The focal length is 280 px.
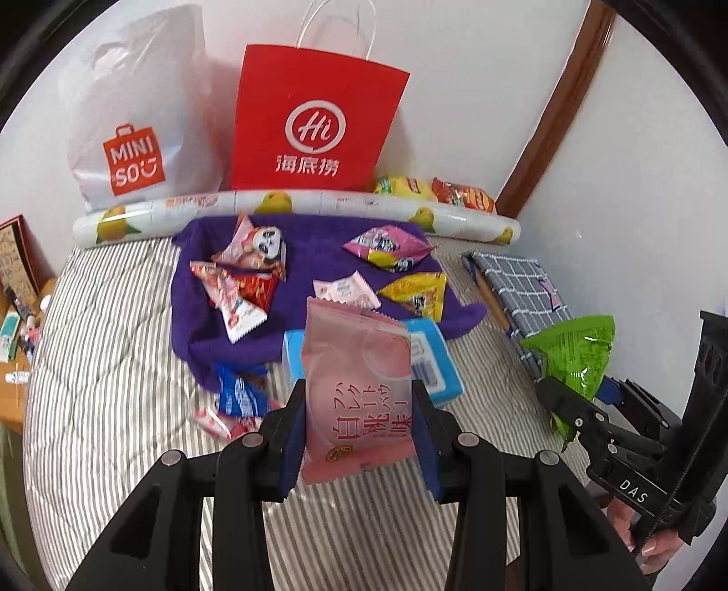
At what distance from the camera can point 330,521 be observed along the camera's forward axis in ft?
0.640

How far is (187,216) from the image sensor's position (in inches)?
12.11

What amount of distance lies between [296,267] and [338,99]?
24.3 centimetres

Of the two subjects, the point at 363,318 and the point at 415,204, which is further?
the point at 415,204

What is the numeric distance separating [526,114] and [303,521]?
2.865 ft

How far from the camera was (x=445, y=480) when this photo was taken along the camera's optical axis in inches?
2.57

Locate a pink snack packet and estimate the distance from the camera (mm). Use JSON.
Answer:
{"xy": [357, 391], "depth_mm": 106}

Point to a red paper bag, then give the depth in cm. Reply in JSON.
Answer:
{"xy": [314, 122], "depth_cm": 31.4}

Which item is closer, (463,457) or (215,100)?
(463,457)

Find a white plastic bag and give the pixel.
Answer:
(137, 122)

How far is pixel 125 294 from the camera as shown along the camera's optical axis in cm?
25.9

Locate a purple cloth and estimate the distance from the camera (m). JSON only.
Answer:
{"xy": [310, 245], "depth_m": 0.391}

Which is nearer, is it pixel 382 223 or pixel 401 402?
pixel 401 402

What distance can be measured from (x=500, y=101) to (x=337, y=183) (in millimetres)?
453

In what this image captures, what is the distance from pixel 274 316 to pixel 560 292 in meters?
0.692

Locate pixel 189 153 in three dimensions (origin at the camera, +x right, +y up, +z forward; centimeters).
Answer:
(-22.6, 21.7, 27.5)

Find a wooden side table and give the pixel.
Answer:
(11,402)

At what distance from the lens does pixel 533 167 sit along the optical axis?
0.565m

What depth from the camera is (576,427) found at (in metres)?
0.116

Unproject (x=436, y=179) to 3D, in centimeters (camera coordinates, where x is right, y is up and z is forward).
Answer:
(18.3, 32.6, 59.3)

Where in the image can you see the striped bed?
(114, 387)

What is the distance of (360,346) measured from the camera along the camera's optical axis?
0.371 ft

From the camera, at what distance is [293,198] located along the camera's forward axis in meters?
0.359
